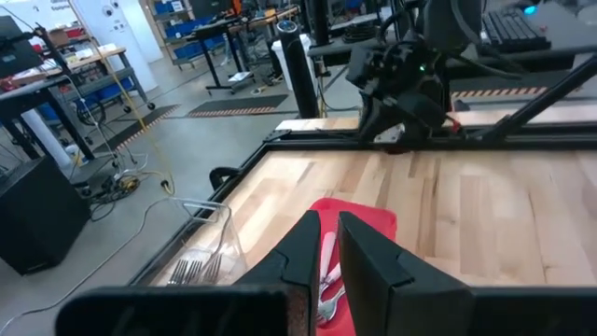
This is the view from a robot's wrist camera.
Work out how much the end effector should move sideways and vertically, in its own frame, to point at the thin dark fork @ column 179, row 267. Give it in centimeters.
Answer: left: 20.6, down: 25.5
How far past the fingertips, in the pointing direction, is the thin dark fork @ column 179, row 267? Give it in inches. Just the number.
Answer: 11.9
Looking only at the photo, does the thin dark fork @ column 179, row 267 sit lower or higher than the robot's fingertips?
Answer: lower
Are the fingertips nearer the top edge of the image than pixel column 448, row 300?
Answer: yes
